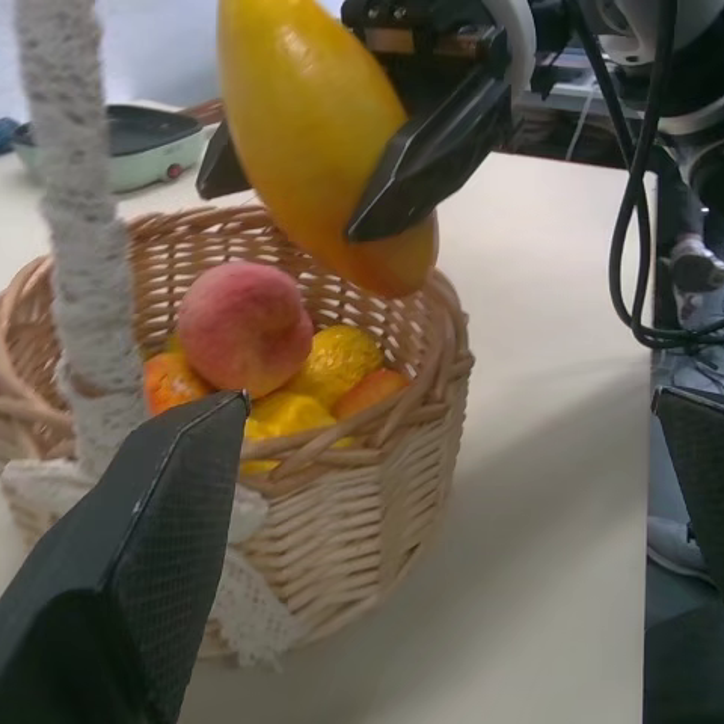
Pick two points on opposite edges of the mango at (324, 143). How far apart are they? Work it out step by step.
Real size ≈ 4.8 cm
Opposite edges: (243, 168), (406, 119)
Size in the image = √((406 − 243)² + (168 − 119)²) = 170 px
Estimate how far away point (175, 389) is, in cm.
26.5
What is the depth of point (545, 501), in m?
0.296
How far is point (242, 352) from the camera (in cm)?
25.8
